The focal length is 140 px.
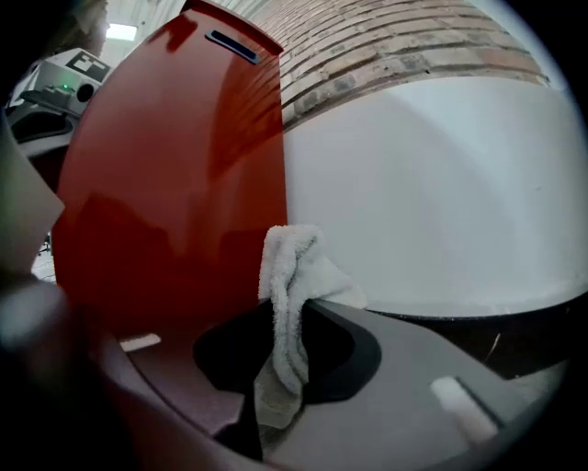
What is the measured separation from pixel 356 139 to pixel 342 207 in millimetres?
81

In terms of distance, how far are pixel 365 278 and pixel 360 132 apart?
0.519ft

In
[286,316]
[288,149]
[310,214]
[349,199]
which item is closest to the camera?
[286,316]

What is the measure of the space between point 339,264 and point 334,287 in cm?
4.6

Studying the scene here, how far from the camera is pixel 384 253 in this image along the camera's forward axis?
11.4cm

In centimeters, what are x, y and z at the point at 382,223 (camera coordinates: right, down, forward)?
(8.4, -0.8, 11.6)

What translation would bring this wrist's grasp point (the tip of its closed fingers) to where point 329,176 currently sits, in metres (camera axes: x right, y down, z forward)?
(0.050, -0.118, 0.047)

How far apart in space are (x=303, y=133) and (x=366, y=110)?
0.092 m

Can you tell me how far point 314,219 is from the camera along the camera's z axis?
6.45 inches

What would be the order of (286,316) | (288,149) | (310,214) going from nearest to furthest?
(286,316) < (310,214) < (288,149)

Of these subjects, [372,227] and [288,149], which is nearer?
[372,227]

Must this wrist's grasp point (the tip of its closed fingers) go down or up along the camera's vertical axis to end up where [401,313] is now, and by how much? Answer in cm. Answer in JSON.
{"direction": "down", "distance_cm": 2.1}

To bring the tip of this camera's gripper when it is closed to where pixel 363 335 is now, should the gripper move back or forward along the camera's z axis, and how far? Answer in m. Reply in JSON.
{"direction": "back", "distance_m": 0.058}

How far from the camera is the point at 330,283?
3.91 inches

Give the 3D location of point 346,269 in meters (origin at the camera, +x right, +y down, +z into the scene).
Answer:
(0.056, 0.039, 0.135)

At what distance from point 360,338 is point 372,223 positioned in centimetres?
10.4

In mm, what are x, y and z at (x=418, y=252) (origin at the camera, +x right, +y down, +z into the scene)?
(108, 18, 94)

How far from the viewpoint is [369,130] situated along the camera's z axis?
0.121 metres

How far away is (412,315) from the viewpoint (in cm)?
8.9

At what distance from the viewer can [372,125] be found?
0.390 ft

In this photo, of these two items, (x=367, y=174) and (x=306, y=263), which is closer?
(x=306, y=263)

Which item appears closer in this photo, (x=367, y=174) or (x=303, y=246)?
(x=303, y=246)

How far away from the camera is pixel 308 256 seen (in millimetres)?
101

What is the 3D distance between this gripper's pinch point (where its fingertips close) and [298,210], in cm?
11.2

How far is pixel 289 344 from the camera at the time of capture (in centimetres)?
8.5

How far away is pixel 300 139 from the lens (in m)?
0.185

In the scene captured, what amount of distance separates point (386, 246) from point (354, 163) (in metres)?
0.092
